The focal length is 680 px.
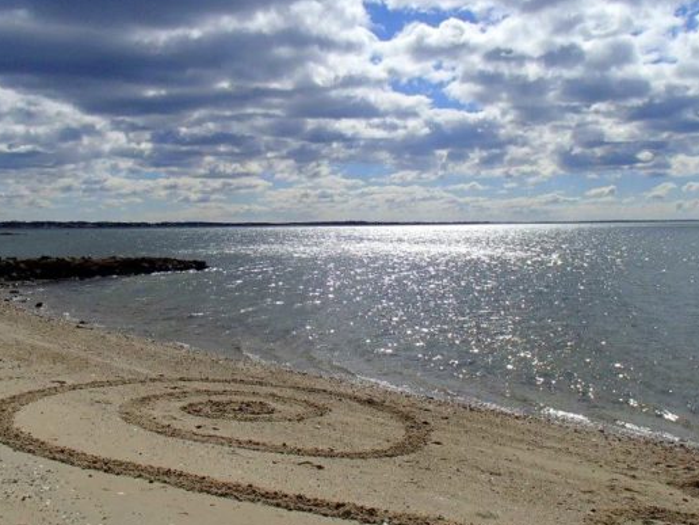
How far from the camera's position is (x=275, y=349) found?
24019 mm

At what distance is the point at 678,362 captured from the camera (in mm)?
21612

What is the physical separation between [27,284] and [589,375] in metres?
41.1

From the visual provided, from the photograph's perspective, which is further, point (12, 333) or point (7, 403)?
point (12, 333)

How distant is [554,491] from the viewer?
30.8ft

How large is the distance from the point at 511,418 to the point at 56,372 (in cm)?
997

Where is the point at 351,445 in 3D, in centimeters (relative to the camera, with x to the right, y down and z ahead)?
(3, 293, 1092)

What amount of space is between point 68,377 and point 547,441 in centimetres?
993

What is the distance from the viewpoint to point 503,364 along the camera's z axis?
2132cm

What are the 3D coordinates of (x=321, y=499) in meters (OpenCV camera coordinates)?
(-0.32, 2.72, 7.82)

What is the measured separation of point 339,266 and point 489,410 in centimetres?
6050

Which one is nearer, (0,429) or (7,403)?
(0,429)

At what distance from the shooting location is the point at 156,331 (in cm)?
2739

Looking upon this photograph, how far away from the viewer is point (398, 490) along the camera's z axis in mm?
8639

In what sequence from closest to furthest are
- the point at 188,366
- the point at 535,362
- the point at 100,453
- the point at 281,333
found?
the point at 100,453
the point at 188,366
the point at 535,362
the point at 281,333

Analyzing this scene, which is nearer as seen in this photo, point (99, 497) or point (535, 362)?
point (99, 497)

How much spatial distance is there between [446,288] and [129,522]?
143 feet

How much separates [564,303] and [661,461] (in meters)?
27.0

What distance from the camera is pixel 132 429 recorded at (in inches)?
415

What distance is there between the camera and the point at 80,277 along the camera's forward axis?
2185 inches

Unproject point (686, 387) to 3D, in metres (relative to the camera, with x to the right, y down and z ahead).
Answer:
(9.12, 3.38, 18.43)

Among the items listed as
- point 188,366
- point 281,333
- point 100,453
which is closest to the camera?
point 100,453

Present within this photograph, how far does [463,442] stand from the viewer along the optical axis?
38.3 feet
